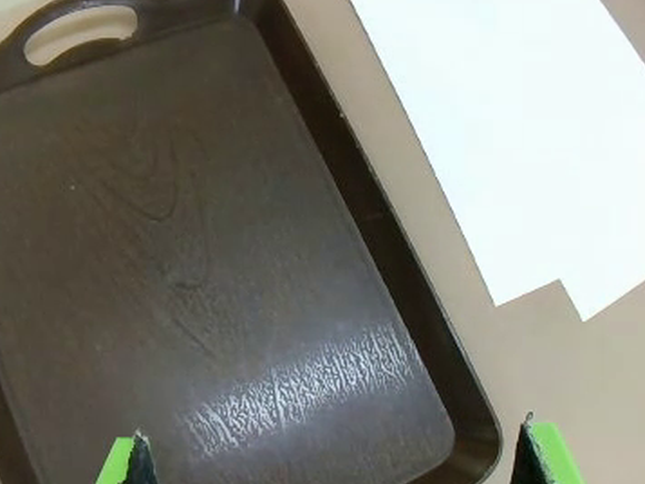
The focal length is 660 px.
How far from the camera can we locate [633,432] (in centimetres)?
43.2

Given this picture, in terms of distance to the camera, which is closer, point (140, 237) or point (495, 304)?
point (140, 237)

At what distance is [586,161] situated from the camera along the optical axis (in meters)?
0.493

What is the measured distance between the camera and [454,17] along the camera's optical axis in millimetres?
511

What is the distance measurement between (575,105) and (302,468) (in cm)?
35.9

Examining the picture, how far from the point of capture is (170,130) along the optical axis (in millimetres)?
429

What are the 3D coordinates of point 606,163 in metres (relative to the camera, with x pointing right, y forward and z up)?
(0.231, 0.497, 0.064)

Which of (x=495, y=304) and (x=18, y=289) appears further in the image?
(x=495, y=304)

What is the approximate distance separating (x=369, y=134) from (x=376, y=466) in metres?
0.228

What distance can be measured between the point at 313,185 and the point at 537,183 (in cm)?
17.4

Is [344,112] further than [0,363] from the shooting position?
Yes

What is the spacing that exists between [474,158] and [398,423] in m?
0.202

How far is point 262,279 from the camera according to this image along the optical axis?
410 millimetres

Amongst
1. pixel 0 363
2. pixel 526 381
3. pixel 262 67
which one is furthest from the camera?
pixel 262 67

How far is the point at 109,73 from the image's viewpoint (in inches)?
17.04

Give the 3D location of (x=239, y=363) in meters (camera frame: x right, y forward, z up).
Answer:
(-0.051, 0.392, -0.074)

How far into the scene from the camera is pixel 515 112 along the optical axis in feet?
1.617

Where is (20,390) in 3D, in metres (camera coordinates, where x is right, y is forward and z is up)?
(-0.183, 0.361, -0.091)

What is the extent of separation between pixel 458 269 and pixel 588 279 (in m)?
0.108

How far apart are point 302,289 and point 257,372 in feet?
0.197

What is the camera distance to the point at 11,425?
0.352 m

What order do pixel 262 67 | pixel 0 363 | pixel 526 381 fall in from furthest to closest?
1. pixel 262 67
2. pixel 526 381
3. pixel 0 363

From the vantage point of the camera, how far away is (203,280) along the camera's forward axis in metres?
0.403
